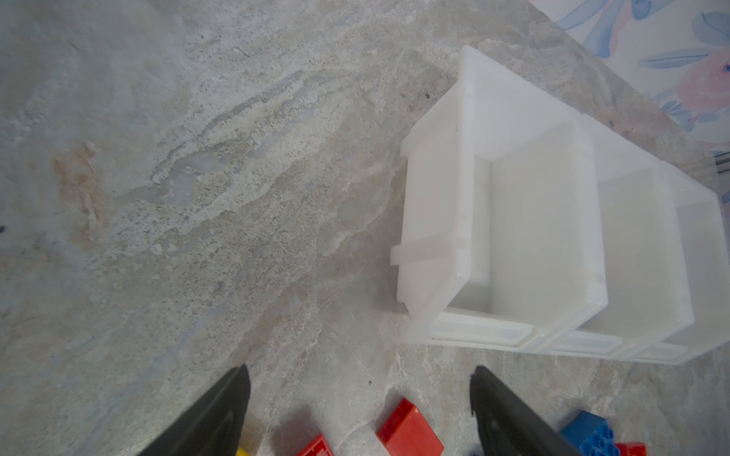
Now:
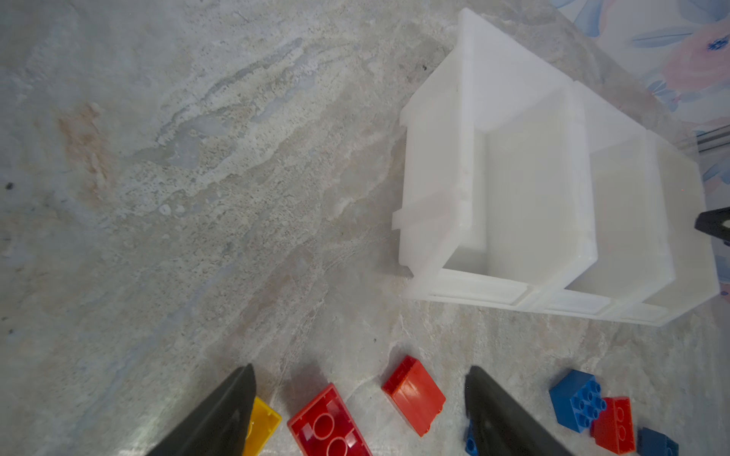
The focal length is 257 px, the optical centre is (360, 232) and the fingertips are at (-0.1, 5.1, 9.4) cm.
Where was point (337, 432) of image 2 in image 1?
out of view
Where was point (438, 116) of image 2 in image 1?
[438, 154]
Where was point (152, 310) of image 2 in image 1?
[138, 354]
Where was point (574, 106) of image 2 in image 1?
[582, 141]
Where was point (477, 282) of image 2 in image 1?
[478, 325]
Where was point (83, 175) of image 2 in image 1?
[76, 216]
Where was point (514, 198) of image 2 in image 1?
[520, 233]
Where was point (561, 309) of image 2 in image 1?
[569, 350]
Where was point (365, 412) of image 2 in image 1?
out of view
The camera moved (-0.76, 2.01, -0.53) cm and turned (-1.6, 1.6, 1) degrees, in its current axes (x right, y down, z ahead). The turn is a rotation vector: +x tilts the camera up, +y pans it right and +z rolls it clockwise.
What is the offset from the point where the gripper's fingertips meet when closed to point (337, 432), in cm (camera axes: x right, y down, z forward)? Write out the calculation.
Same point in image 1: out of view, so can't triangulate
Estimated depth ≈ 15.6 cm
Right of the camera ≈ -1.4 cm
Down from the camera ≈ 11.3 cm
From the fingertips = (right, down, depth) - fingertips = (-1.4, 11.3, 15.6) - (-0.1, 5.1, 9.4) = (-1.3, 6.2, 6.2) cm
Between the fingers? no
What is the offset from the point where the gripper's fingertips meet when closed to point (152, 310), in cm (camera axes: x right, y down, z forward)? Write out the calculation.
Same point in image 1: (138, 354)
Lens distortion: small
With the camera's turn undone = (138, 354) rotated by (1.6, -1.6, -1) degrees = (130, 352)
Shift in y = 352 - 310 = 42 px
Pixels from centre = 352 - 232 = 120 px
Depth = (focal length × move down - pixels from centre × move ahead) / shift = (257 × 2.01 - 120 × (-0.53)) / 42 = (516.57 - (-63.6)) / 42 = 580.17 / 42 = 13.8 cm
Right of the camera ≈ -11.2 cm
Down from the camera ≈ 3.9 cm
From the fingertips = (right, down, depth) - fingertips = (-11.2, 3.9, 13.8) - (-0.1, 5.1, 9.4) = (-11.1, -1.2, 4.4) cm
Between the fingers? no
